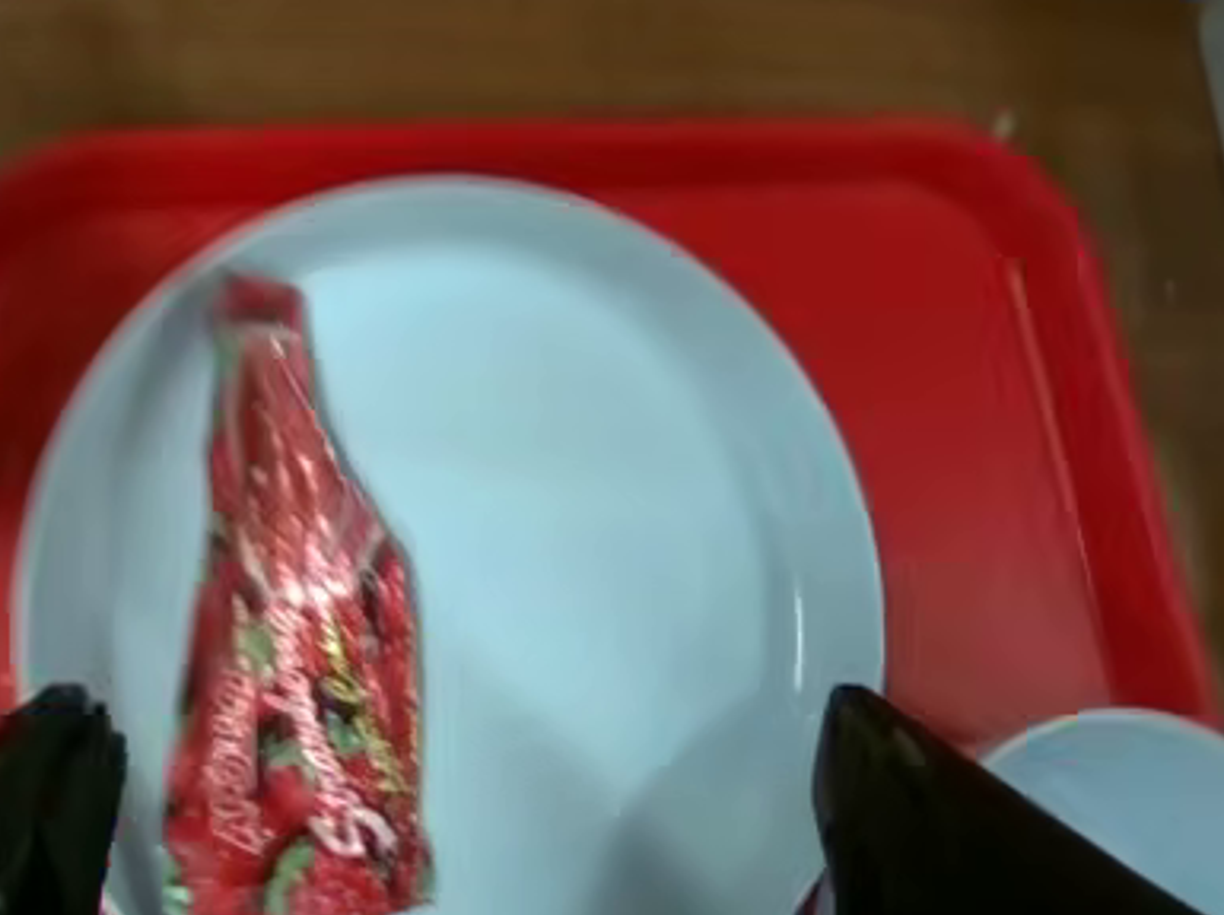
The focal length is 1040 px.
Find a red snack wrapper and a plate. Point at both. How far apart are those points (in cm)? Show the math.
Red snack wrapper: pixel (294, 830), depth ≈ 21.0 cm
Plate: pixel (577, 414), depth ≈ 24.8 cm
Difference in the image plane ≈ 10.4 cm
Depth difference = 24.8 - 21.0 = 3.8 cm
Total distance = √(difference in the image plane² + depth difference²) = √(10.4² + 3.8²) = 11.1 cm
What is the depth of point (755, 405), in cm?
24.3
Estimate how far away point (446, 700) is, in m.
0.229
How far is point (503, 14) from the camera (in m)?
0.276
